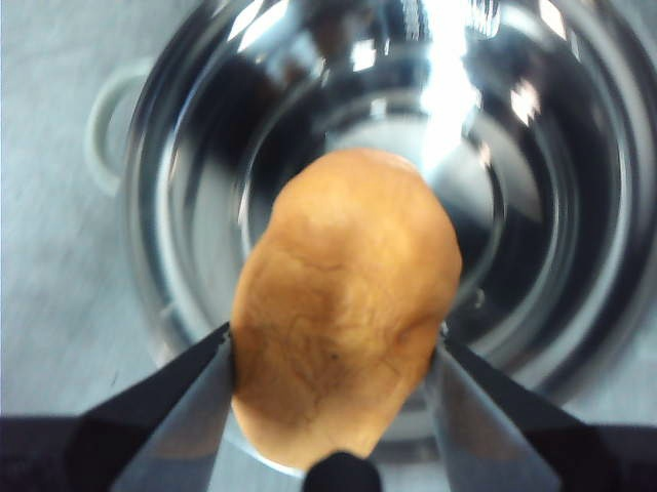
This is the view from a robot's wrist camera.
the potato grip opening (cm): 5.1
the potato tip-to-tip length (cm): 8.2
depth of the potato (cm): 10.4
